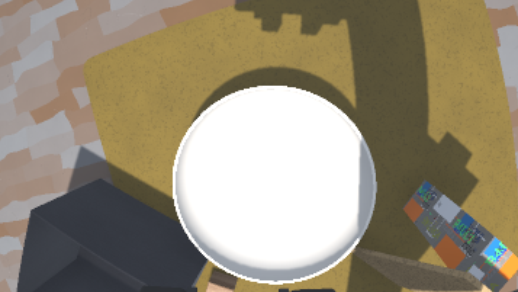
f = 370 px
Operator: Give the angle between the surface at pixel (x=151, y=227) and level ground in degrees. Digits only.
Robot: 90
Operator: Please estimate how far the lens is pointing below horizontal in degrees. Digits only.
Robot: 79
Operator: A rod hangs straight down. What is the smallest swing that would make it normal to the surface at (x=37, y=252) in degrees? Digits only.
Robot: 90
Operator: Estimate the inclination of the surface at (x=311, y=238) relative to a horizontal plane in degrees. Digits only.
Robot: 40
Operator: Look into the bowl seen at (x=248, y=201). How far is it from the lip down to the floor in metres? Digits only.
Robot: 0.053
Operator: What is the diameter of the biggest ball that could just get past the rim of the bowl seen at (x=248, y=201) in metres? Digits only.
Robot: 0.207
